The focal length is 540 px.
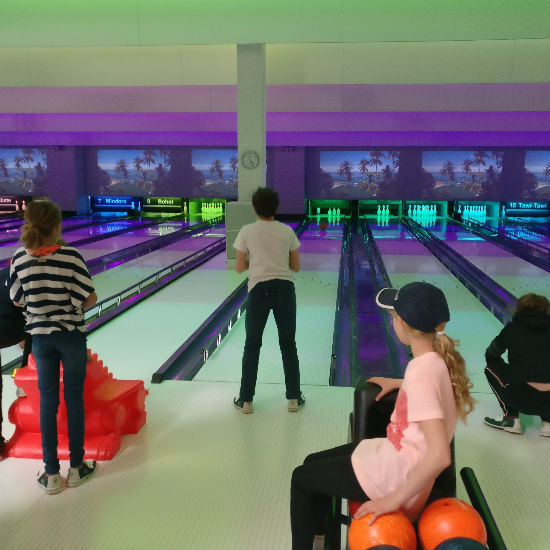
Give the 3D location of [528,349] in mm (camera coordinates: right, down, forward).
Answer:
(1174, 345, 2465)

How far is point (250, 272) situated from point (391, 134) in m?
9.87

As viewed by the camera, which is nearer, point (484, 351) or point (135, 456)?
point (135, 456)

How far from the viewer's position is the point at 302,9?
6106 mm

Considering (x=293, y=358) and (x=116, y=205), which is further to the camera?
(x=116, y=205)

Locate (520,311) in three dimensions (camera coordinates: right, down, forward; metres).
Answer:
(1.15, 0.17, 2.49)

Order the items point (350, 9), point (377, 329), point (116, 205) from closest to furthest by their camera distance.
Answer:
point (377, 329)
point (350, 9)
point (116, 205)

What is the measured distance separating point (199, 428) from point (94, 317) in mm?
2496

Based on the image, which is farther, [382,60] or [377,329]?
[382,60]

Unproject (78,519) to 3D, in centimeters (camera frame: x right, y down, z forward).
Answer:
(-71, 88, 195)

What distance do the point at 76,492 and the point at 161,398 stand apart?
36.5 inches

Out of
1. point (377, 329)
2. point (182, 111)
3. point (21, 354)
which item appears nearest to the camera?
point (21, 354)

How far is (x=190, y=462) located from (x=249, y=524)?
1.68ft

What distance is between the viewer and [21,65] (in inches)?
306

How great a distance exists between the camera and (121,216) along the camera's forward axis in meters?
14.5

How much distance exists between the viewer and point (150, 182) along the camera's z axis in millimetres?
14904

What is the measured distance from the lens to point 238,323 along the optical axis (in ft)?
15.7

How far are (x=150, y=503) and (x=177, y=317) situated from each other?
2.87 meters

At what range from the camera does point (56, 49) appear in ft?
25.0

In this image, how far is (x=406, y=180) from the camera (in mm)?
14305

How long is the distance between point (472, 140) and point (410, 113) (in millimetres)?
3385

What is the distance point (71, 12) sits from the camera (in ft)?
21.0

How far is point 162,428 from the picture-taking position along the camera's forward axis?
104 inches
